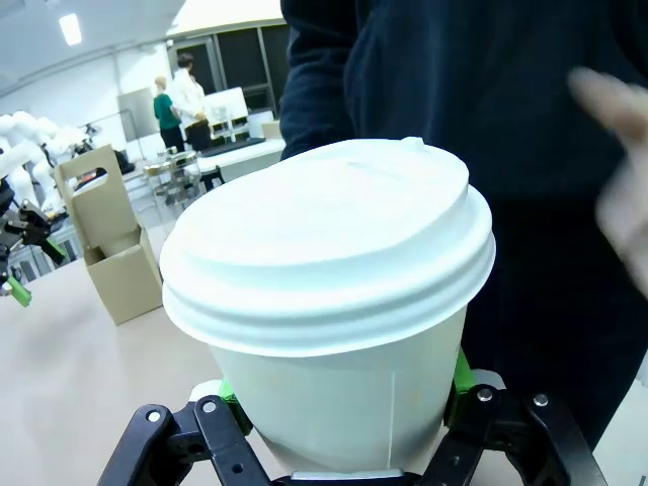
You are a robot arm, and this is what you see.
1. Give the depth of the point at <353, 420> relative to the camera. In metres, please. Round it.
about 0.08 m
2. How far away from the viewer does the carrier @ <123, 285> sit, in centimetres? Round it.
about 43 cm
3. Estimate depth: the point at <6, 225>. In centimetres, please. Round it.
about 34 cm
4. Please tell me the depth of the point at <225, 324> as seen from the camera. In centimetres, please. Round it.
about 7 cm
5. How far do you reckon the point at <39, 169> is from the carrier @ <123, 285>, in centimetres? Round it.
about 254 cm
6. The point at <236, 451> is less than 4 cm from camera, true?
no
